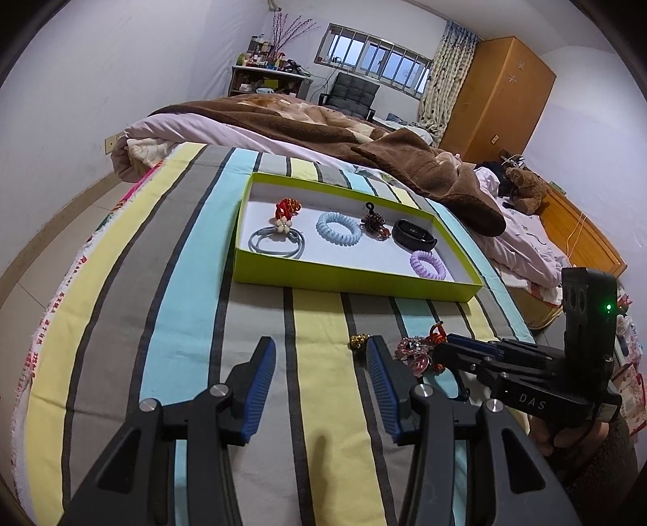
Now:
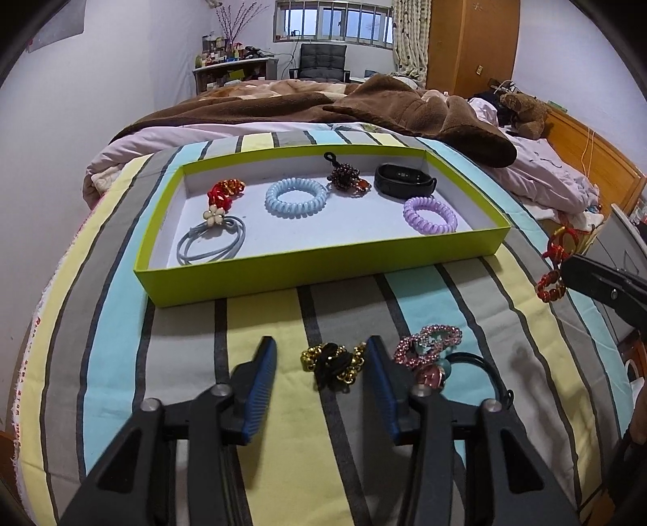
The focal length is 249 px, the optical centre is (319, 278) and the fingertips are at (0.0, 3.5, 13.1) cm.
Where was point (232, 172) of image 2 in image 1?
[289, 192]
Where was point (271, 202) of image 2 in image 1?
[323, 227]
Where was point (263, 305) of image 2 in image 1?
[318, 299]
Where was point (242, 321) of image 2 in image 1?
[304, 306]
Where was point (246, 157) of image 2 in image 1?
[299, 183]
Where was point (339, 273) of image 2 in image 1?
[370, 290]
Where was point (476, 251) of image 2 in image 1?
[455, 297]
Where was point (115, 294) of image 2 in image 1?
[187, 260]
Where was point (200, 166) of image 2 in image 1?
[263, 178]
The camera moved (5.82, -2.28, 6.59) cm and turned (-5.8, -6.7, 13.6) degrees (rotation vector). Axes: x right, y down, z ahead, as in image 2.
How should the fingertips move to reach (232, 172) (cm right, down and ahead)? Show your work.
Same point in image 1: (289, 192)
Lens distortion: too large to triangulate
Depth: about 22.3 cm
Right of the camera: about -8.7 cm
Down from the camera: about -10.7 cm
From the fingertips = (right, down, depth) - fingertips = (-8.7, -10.7, 22.3) - (0.0, 3.5, 13.1) = (-8.7, -14.2, 9.2) cm
Would closing now pinch that exact spot? no
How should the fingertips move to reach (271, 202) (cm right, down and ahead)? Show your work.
Same point in image 1: (323, 227)
Lens distortion: small
With the camera's turn undone = (323, 227) rotated by (5.8, 6.7, -13.6) degrees = (337, 197)
Disparity in x = 337 - 271 = 66 px
Pixels from centre = 337 - 319 = 18 px
Depth = (focal length * move right - pixels from centre * move ahead) / disparity = (249 * 5.82 - 18 * 6.59) / 66 = (1449.18 - 118.62) / 66 = 1330.56 / 66 = 20.2 cm
Right of the camera: about -4.1 cm
Down from the camera: about -6.5 cm
From the fingertips = (right, down, depth) - fingertips = (-4.1, -6.5, 20.2) - (0.0, 3.5, 13.1) = (-4.1, -10.0, 7.1) cm
Would closing now pinch that exact spot? no
